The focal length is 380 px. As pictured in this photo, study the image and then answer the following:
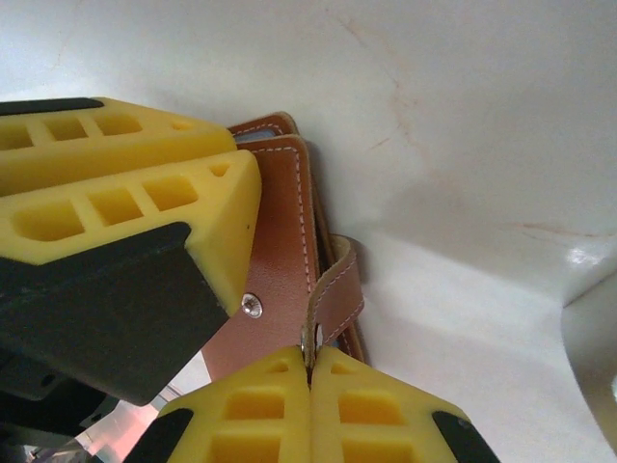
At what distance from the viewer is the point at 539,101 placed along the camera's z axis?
7.6cm

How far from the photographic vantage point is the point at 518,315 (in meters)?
0.101

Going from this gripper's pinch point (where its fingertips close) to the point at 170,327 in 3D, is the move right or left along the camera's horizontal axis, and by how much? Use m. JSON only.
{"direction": "left", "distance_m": 0.031}

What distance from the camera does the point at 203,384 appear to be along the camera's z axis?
0.256 metres

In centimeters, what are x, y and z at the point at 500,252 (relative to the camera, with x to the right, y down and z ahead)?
(4.9, 0.5, 9.6)

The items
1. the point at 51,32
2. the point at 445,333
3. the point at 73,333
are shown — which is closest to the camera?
the point at 73,333

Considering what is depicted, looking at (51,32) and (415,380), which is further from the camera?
(51,32)

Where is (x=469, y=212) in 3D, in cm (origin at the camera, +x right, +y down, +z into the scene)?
(4.1, -0.5, 9.6)

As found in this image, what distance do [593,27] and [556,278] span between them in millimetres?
54

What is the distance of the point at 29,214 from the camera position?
0.229 ft

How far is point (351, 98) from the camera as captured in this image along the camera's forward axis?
99 mm

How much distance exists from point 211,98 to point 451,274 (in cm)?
9.4

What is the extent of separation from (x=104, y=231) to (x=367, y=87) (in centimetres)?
6.9

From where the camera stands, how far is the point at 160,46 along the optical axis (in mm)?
129

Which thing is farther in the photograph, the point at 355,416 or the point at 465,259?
the point at 465,259

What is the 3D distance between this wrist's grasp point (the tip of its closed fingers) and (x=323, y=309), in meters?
0.014

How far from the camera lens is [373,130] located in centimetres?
10.0

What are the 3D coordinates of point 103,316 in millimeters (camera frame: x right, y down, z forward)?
(-37, 15, 68)

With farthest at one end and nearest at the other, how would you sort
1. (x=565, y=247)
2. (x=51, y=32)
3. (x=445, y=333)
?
(x=51, y=32) → (x=445, y=333) → (x=565, y=247)

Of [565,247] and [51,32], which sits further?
[51,32]

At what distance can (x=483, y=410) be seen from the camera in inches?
4.89

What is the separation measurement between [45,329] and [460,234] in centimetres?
9.3

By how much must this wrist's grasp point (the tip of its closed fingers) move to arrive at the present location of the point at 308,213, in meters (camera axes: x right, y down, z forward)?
(-0.001, -0.039, 0.012)

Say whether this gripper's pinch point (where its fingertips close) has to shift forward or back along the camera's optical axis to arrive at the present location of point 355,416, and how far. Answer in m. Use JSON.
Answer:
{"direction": "back", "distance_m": 0.022}

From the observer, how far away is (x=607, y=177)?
2.99 inches

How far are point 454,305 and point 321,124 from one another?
0.065 m

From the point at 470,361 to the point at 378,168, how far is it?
6.7 centimetres
